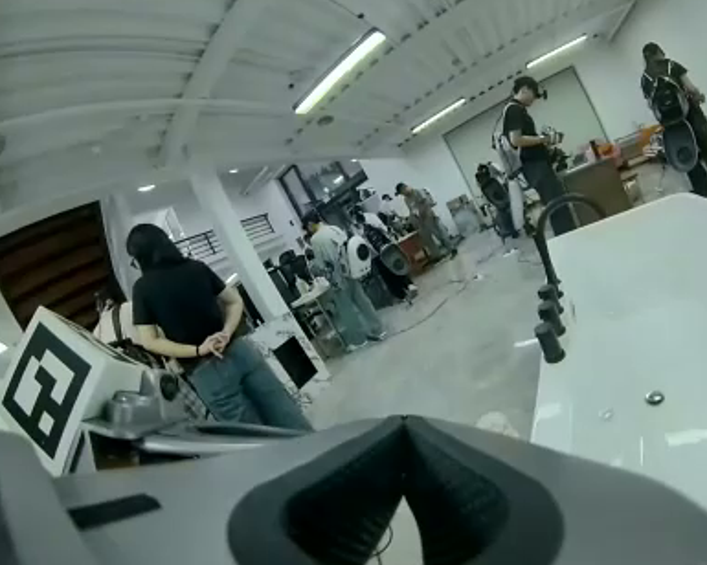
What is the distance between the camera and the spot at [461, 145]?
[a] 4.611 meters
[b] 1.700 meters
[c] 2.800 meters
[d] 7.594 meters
a
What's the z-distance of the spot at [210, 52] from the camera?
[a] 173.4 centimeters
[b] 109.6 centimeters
a
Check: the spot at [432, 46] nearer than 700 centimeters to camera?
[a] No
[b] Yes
b
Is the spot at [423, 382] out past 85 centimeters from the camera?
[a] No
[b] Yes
b
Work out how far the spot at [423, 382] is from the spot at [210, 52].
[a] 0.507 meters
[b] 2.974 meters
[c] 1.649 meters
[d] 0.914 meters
b
